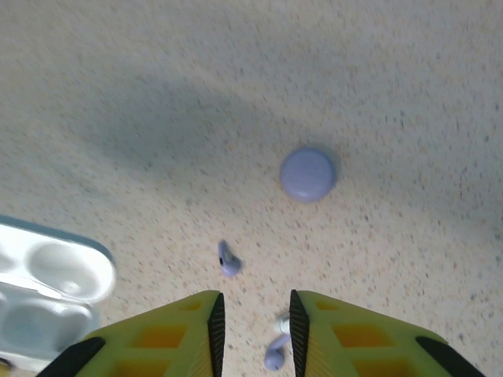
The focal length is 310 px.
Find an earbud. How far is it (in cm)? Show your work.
Position in the image: (229, 263)
Endpoints: (218, 250), (236, 273)
Apparent size = √((236 − 218)² + (273 − 250)²) = 29 px
Actual size ≈ 2.6 cm
Distance = focal length × actual size ÷ apparent size = 310 × 2.6 ÷ 29 = 27.8 cm
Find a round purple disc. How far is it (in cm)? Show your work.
Position in the image: (308, 170)
Endpoints: (280, 174), (335, 174)
Apparent size = 335 − 280 = 55 px
Actual size ≈ 4.8 cm
Distance = focal length × actual size ÷ apparent size = 310 × 4.8 ÷ 55 = 27.1 cm
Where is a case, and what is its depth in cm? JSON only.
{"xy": [56, 272], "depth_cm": 10.7}
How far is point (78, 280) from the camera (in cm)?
10.7
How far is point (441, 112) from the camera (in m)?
0.28
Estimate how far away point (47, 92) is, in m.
0.39
